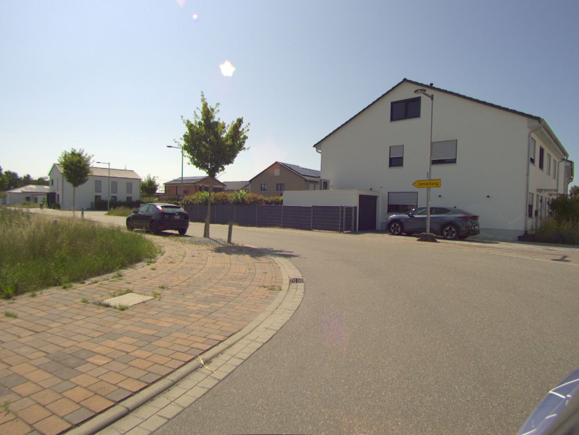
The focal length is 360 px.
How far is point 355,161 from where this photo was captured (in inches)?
989

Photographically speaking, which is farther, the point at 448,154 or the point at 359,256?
the point at 448,154

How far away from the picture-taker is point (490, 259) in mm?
11145

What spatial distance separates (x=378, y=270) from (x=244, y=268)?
3357 mm

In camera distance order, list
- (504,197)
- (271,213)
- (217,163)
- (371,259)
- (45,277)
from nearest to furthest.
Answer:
1. (45,277)
2. (371,259)
3. (217,163)
4. (504,197)
5. (271,213)

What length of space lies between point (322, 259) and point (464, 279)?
397 centimetres

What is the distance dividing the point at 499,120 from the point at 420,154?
14.2ft

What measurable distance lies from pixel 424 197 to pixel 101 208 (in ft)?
188

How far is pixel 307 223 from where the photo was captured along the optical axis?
22.0 metres

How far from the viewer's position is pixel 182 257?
965cm

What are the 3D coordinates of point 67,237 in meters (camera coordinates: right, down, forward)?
(-5.04, 0.44, 7.92)

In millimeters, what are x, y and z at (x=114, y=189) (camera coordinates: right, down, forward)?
(-32932, -5024, 65920)

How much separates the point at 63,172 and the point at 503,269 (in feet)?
98.1

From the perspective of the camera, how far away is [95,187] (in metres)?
63.6

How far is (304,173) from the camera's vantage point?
6526 centimetres

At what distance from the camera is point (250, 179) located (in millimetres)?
70804

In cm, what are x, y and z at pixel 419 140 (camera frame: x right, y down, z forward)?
(790, -447, 2220)

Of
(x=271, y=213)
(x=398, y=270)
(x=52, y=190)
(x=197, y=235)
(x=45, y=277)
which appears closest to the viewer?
(x=45, y=277)

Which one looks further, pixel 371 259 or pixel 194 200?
pixel 194 200

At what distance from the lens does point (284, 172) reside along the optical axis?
66.1 m

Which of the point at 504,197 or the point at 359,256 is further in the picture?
the point at 504,197

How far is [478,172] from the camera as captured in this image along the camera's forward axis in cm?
2014

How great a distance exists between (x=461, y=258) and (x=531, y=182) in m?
10.7
